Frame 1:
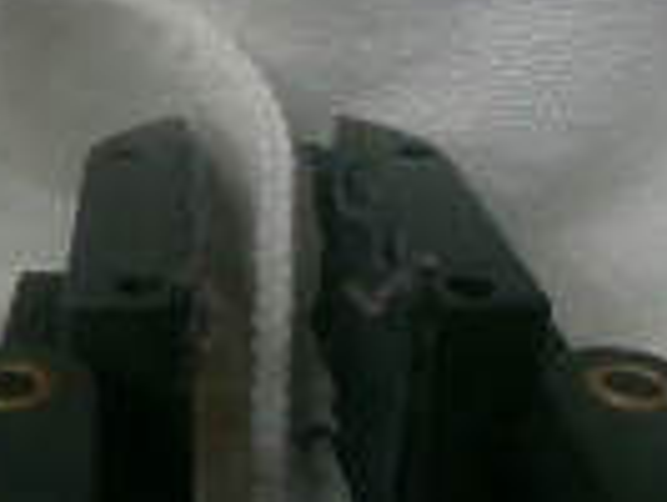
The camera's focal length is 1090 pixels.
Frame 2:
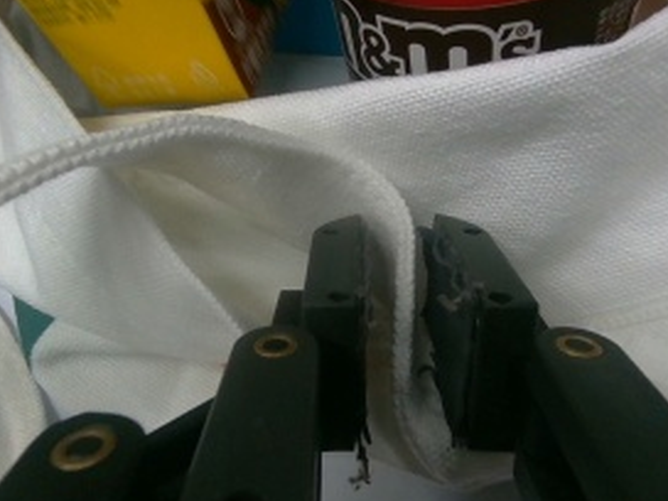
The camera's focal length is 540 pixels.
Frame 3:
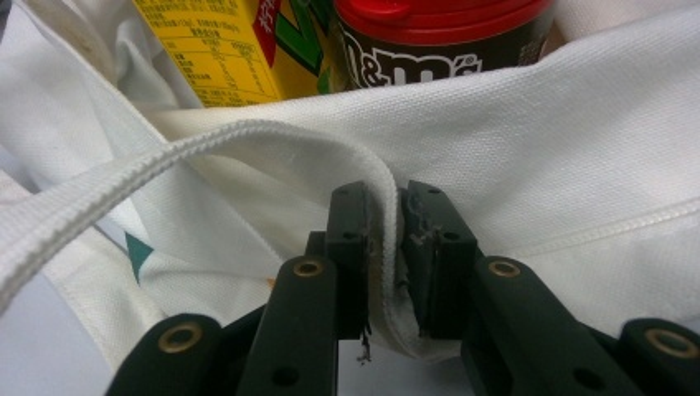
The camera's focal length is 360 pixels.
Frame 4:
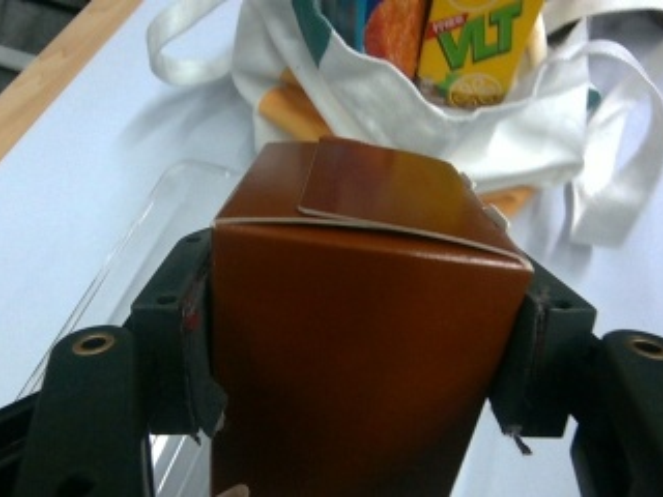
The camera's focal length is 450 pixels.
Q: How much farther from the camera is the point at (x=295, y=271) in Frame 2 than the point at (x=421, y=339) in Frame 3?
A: 4 centimeters.
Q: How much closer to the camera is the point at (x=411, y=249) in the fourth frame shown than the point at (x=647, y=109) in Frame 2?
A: 3 centimeters.
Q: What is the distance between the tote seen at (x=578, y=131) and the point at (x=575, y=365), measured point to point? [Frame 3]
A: 8 centimeters.
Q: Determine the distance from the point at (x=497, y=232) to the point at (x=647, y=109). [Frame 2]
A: 4 centimeters.
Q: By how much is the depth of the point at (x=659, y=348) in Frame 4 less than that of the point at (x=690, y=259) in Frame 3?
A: 3 centimeters.
